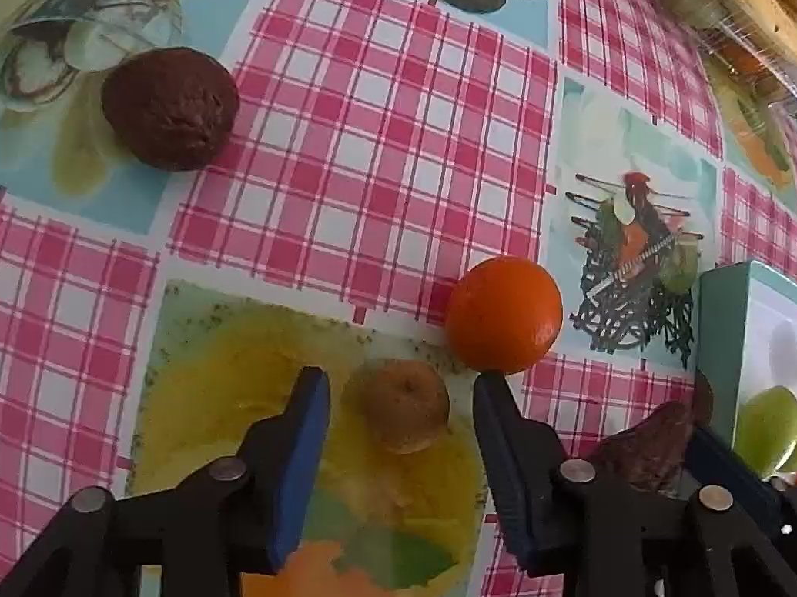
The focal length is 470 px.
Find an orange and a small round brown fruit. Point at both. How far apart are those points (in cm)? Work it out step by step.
Orange: pixel (506, 316), depth ≈ 12.5 cm
Small round brown fruit: pixel (399, 395), depth ≈ 12.3 cm
Gap across the image ≈ 3.6 cm
Depth gap = 12.5 − 12.3 = 0.2 cm
Straight-line distance = √(gap across the image² + depth gap²) = √(3.6² + 0.2²) = 3.6 cm
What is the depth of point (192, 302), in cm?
12.5
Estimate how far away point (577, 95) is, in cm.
19.1
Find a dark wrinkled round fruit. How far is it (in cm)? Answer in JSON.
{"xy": [168, 104], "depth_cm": 10.8}
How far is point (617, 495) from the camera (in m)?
0.07
